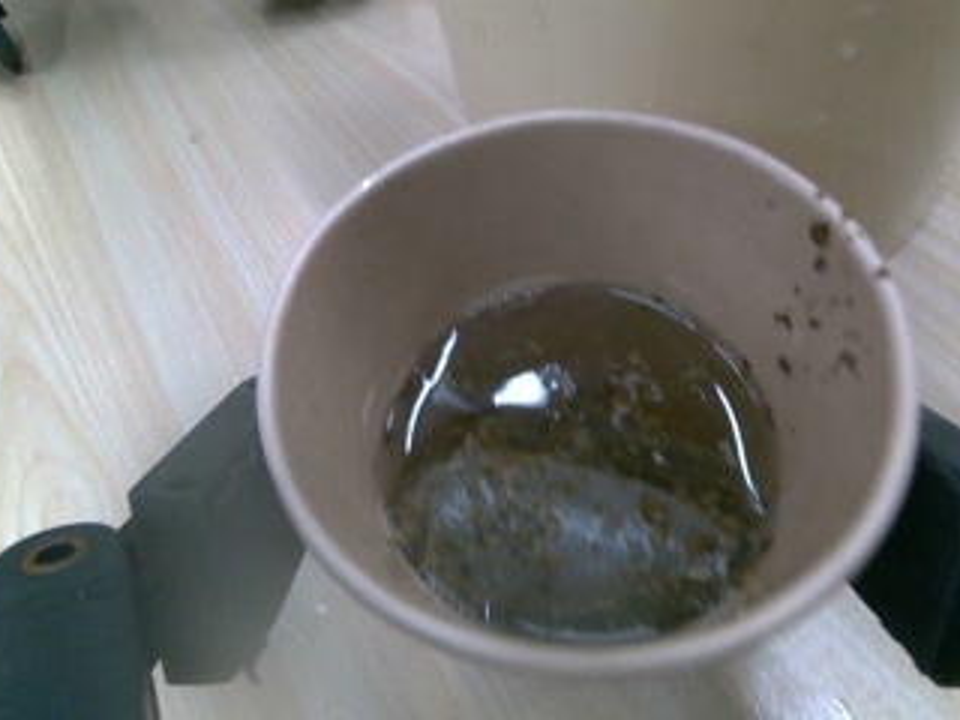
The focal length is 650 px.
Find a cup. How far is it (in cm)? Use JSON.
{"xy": [634, 202], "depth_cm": 10.1}
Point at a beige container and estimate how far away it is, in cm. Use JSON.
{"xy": [859, 82], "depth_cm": 10.9}
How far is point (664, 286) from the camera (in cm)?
8.9
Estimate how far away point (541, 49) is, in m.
0.13
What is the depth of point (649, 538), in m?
0.09
